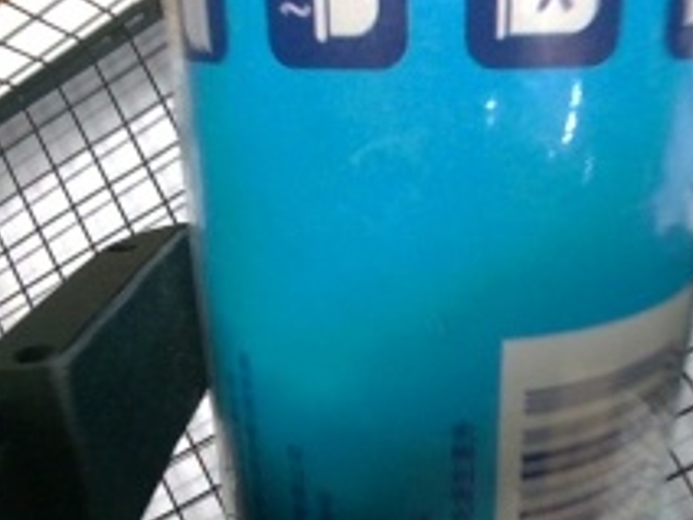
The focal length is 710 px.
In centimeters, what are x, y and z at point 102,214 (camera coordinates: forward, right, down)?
(21.3, -6.9, -1.3)

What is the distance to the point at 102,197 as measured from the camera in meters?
0.213

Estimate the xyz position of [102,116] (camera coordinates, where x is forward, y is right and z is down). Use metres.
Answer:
(0.214, -0.070, -0.041)

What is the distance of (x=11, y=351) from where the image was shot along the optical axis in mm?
75

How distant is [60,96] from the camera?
218 mm

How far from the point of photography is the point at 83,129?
0.216 meters

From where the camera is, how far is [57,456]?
0.241 ft

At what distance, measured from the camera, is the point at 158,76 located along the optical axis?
0.690 feet

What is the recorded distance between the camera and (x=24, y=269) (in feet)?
0.715

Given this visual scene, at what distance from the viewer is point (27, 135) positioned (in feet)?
0.722

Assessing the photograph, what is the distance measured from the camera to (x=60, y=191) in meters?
0.217
